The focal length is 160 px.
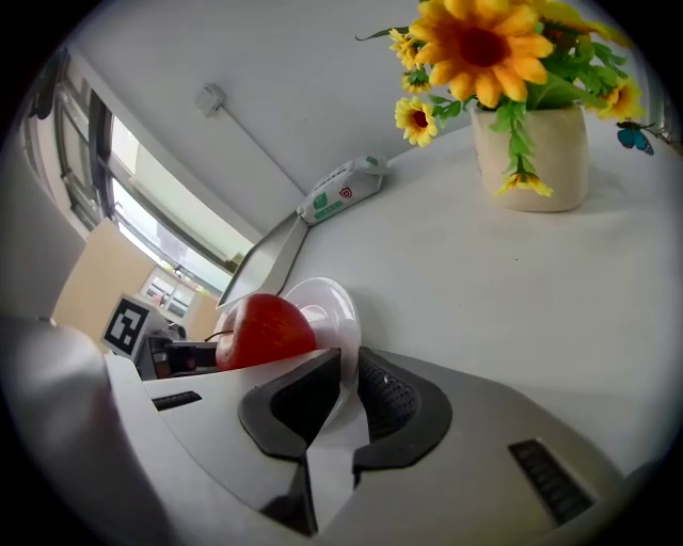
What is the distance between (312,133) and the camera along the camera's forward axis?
0.378 m

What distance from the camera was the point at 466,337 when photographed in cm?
7.9

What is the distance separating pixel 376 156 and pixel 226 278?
1.991m

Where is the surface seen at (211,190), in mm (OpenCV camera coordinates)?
(-550, -324, 496)

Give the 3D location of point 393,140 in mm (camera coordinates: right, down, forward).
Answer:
(129, -373, 378)

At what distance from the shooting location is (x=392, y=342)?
0.106 meters

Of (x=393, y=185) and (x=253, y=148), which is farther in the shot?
(x=253, y=148)

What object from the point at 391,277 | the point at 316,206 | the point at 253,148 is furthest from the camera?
the point at 253,148

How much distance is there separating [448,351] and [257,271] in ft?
1.390

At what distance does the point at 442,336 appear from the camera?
88mm

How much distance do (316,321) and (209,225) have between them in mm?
1489

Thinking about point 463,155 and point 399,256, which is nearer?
point 399,256

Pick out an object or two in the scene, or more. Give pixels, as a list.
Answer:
- apple (263, 330)

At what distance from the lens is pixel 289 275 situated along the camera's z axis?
0.266 meters

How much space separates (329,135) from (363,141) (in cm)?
10.0

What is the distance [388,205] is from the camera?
0.206 metres

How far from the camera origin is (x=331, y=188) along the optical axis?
0.255m

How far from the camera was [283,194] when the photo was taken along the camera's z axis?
1.747 ft
